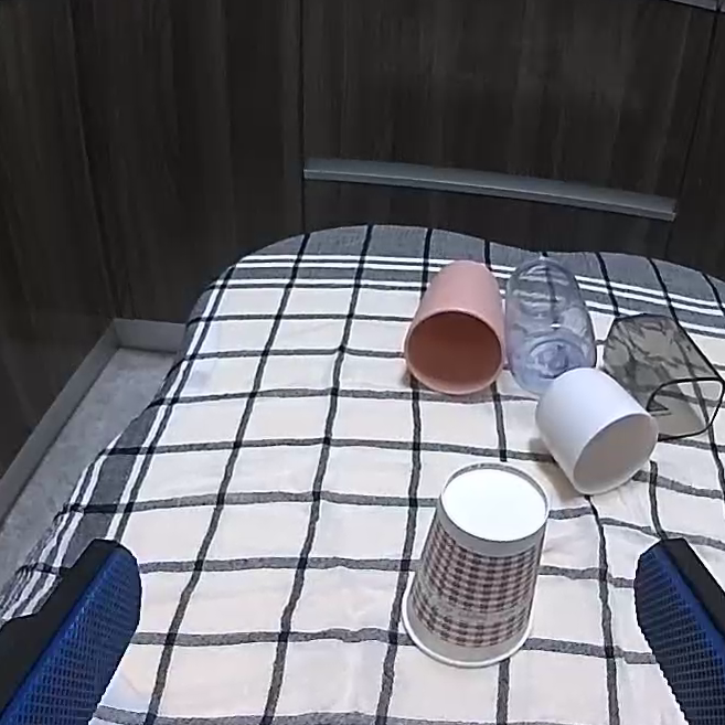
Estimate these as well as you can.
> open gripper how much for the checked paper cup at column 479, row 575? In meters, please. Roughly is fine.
around 0.06 m
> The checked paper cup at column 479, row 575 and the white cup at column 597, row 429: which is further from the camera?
the white cup
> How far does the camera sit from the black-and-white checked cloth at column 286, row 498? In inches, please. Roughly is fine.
around 17 in
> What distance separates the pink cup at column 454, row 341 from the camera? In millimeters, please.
around 513 mm
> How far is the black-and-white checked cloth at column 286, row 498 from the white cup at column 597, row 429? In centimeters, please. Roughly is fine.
around 20 cm
